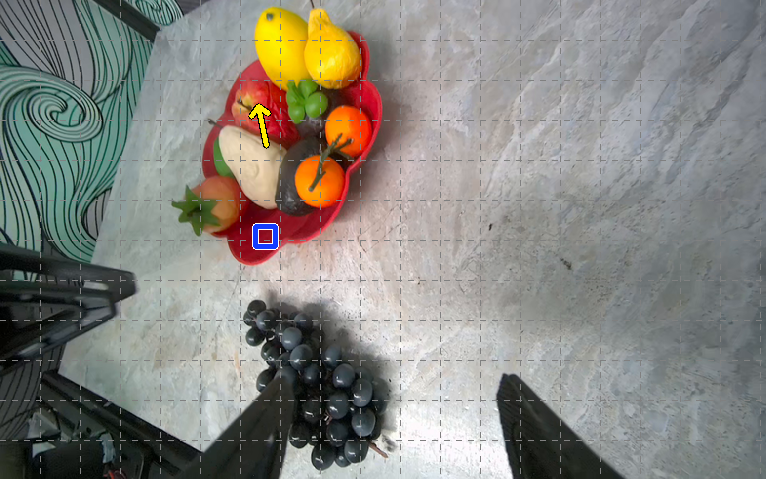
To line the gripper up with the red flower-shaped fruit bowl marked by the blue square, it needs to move 0.139 m left.
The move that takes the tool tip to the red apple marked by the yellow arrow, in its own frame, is 0.142 m left, 0.074 m up and 0.257 m forward.
